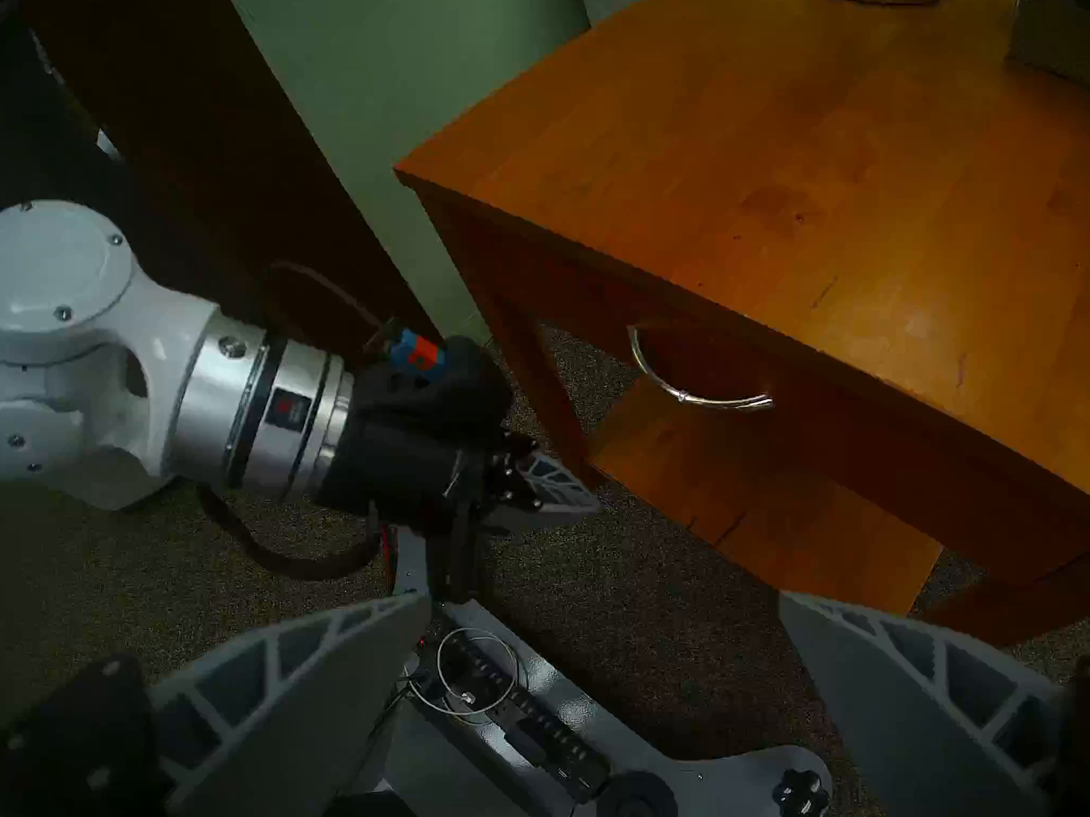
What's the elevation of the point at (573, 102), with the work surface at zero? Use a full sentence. Measured up from the work surface, the point at (573, 102) is at 0.0 cm.
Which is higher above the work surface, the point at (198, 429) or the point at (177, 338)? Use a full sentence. Of the point at (198, 429) and the point at (177, 338), the point at (177, 338) is higher.
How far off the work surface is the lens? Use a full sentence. The lens's height over the work surface is 20.6 cm.
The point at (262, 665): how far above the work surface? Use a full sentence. Relative to the work surface, the height of the point at (262, 665) is 13.8 cm.
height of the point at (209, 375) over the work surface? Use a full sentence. Measured up from the work surface, the point at (209, 375) is at 8.4 cm.
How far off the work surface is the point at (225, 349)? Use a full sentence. Measured up from the work surface, the point at (225, 349) is at 8.4 cm.
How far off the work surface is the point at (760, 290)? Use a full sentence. Measured up from the work surface, the point at (760, 290) is at 0.0 cm.
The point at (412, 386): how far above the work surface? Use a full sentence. The point at (412, 386) is 4.1 cm above the work surface.
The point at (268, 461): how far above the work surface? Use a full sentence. Relative to the work surface, the height of the point at (268, 461) is 4.8 cm.
